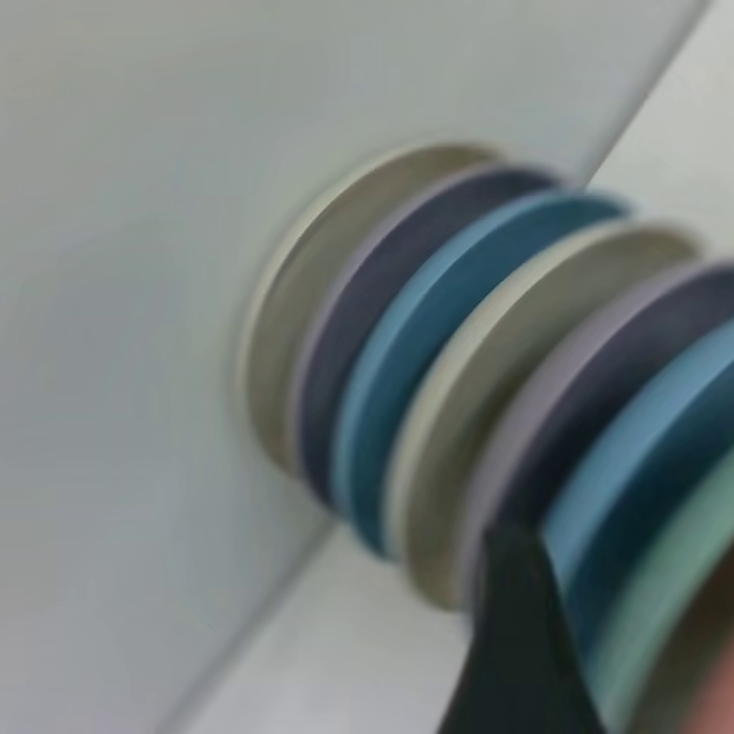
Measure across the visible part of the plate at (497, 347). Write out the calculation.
Real span ≈ 16.6 cm
Opposite edges: (394, 557), (625, 220)
Span in pixels = √((625 - 394)² + (557 - 220)²) = 409 px
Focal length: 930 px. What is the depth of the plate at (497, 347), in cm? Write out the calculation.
Distance = focal length × real span / span in pixels = 930 × 16.6 / 409 = 37.7 cm
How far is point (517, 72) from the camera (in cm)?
49.0
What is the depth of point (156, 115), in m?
0.35
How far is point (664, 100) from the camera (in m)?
0.57
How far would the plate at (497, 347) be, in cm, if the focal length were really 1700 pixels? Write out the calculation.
Distance = focal length × real span / span in pixels = 1700 × 16.6 / 409 = 69.0 cm
